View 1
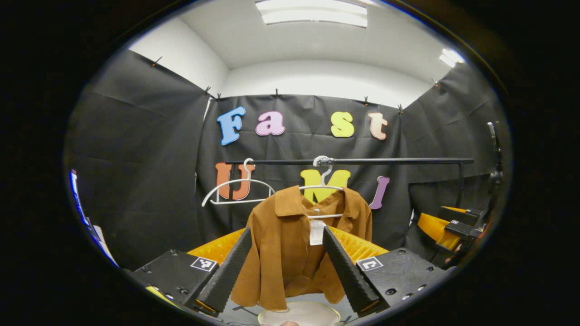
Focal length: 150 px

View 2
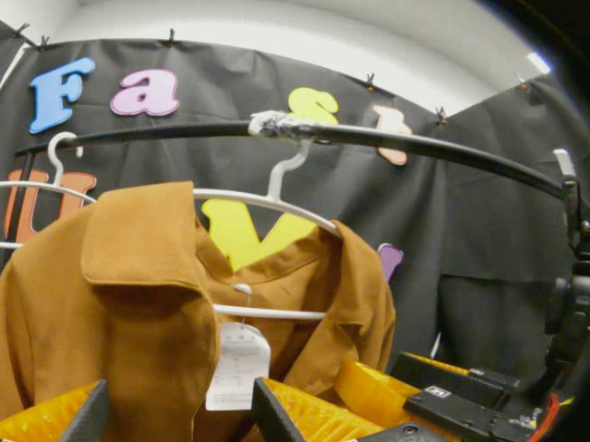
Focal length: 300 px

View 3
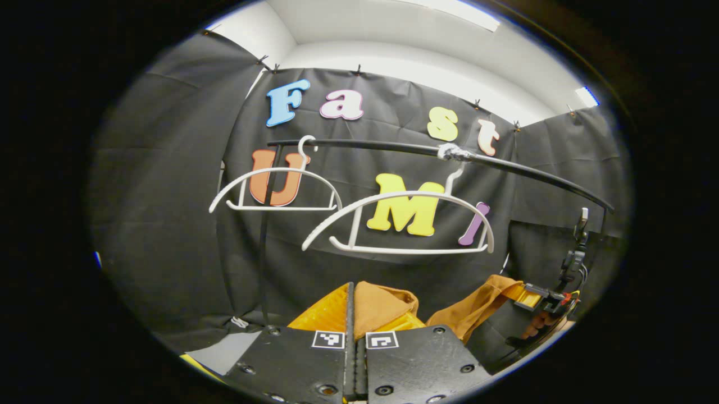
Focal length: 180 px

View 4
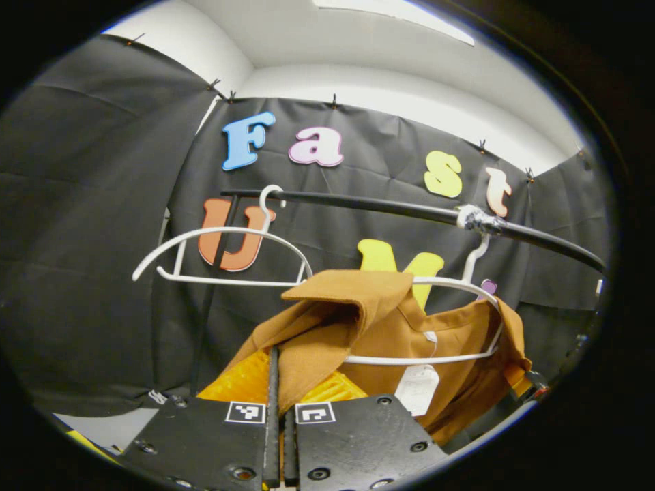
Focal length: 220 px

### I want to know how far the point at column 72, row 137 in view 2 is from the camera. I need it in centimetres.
27.6

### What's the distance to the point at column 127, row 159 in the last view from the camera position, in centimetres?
50.7

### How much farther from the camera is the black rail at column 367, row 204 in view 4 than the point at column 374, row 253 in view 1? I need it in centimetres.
18.4

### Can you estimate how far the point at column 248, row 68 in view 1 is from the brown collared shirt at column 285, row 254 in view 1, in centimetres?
305.2

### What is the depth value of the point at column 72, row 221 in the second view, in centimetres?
12.9

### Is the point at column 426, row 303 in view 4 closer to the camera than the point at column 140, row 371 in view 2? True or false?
False.

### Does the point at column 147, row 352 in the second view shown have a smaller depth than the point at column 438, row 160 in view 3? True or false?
True.

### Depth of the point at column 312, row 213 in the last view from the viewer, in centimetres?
77.5

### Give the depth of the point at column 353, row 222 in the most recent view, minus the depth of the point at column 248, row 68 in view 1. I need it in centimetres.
-132.1

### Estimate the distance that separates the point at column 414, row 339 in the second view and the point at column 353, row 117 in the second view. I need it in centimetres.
79.4

